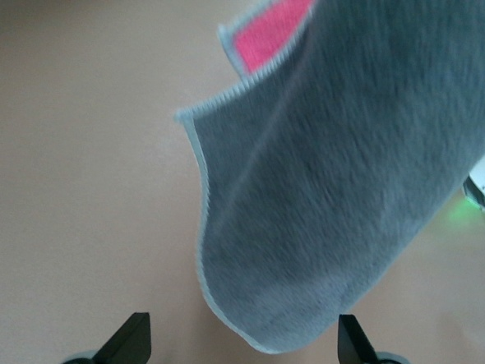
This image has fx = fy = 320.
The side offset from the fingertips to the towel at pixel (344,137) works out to 0.043 m right.
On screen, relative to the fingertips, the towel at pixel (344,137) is higher.
